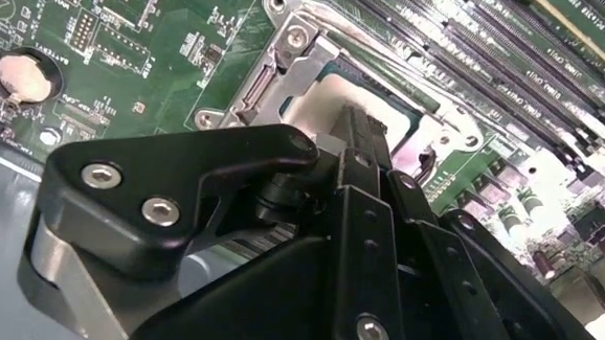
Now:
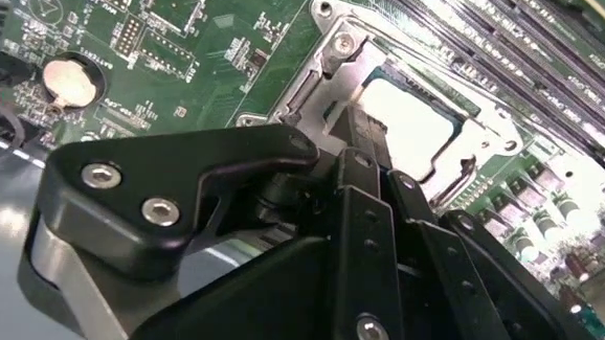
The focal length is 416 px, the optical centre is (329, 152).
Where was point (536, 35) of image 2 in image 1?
[491, 29]
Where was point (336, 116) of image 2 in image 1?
[291, 112]
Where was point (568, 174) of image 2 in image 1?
[532, 170]
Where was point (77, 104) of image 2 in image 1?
[34, 99]
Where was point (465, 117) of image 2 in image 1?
[422, 113]
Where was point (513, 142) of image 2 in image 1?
[474, 138]
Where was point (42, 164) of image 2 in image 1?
[1, 160]
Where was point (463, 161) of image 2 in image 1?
[422, 156]
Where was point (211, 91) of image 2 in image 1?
[169, 86]
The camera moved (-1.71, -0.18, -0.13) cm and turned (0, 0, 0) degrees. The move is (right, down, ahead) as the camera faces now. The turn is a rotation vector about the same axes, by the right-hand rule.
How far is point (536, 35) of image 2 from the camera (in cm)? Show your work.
Match in image 1: (491, 29)
Lens distortion: small
Corrected for the turn = (491, 29) rotated by (0, 0, 0) degrees = (491, 29)
Shift in x = 491 - 536 = -45 px
Pixels from centre = 491 - 329 = 162 px
Depth = (focal length * move right - pixels from centre * move ahead) / shift = (416 * (-1.71) - 162 * (-0.13)) / (-45) = (-711.36 - (-21.06)) / (-45) = -690.3 / (-45) = 15.3 cm
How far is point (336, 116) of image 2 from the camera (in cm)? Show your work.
Match in image 1: (291, 112)
Lens distortion: small
Corrected for the turn = (291, 112) rotated by (0, 0, 0) degrees = (291, 112)
Shift in x = 291 - 336 = -45 px
Pixels from centre = 291 - 329 = -38 px
Depth = (focal length * move right - pixels from centre * move ahead) / shift = (416 * (-1.71) - (-38) * (-0.13)) / (-45) = (-711.36 - 4.94) / (-45) = -716.3 / (-45) = 15.9 cm
